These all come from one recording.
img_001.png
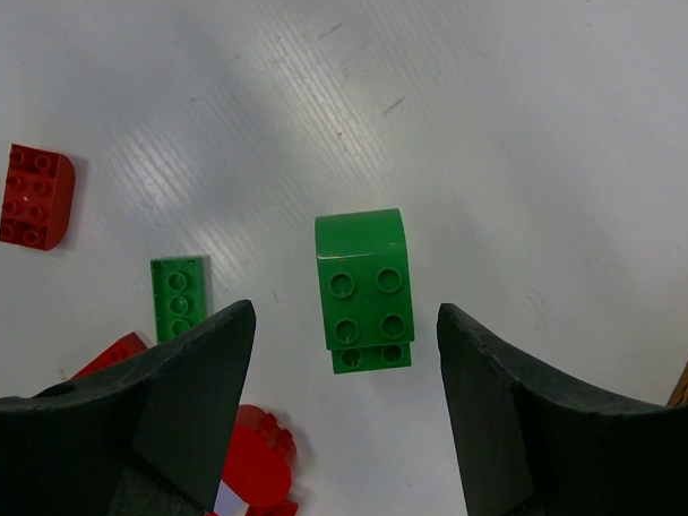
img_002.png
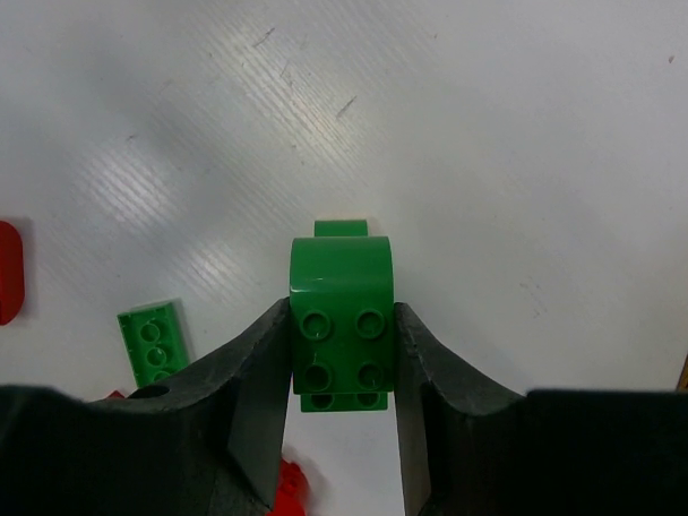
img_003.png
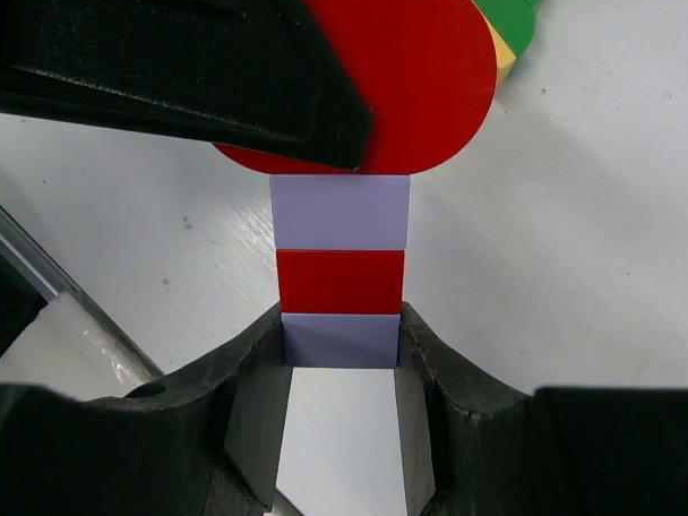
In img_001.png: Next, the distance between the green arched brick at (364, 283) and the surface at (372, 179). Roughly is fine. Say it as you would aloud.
Sixteen centimetres.

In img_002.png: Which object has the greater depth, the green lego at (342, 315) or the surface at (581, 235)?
The surface at (581, 235).

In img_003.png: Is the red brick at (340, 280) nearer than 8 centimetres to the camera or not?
No.

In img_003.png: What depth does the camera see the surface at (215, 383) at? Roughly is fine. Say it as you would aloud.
Eight centimetres.

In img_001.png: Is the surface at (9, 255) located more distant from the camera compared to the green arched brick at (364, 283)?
Yes.

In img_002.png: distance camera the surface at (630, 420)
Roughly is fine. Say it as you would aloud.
Three centimetres.

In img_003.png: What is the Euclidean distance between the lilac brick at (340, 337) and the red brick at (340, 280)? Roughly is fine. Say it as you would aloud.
Two centimetres.

